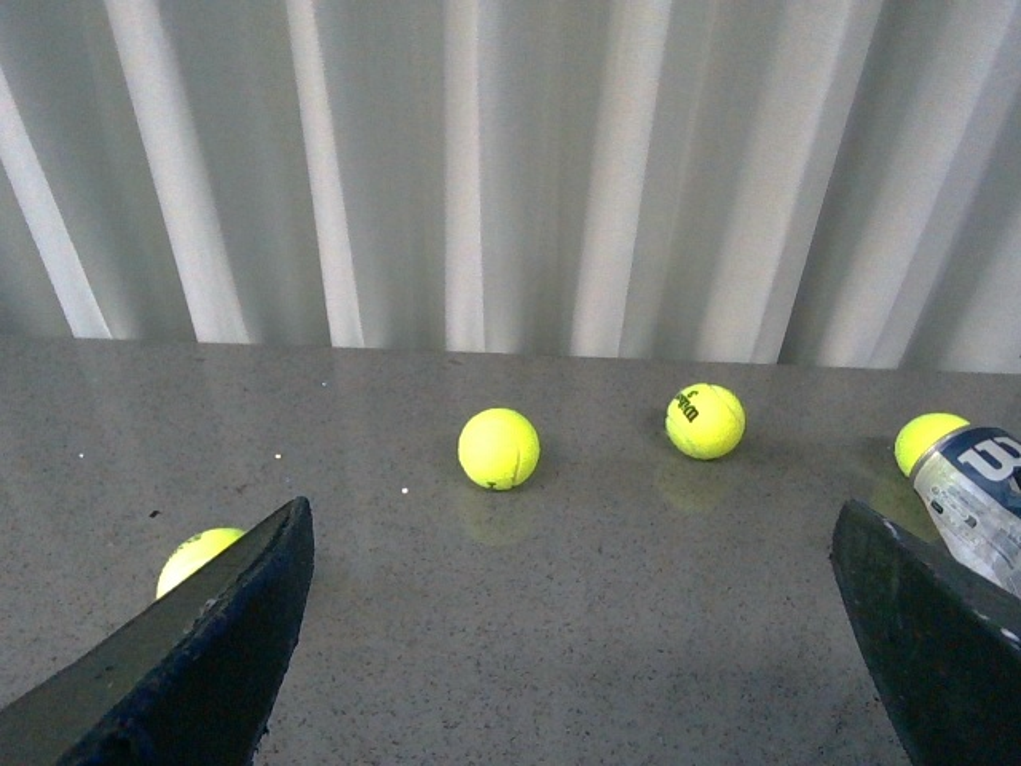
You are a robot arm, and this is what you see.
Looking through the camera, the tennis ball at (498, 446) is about 51 cm away.
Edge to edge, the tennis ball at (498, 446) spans 7 cm.
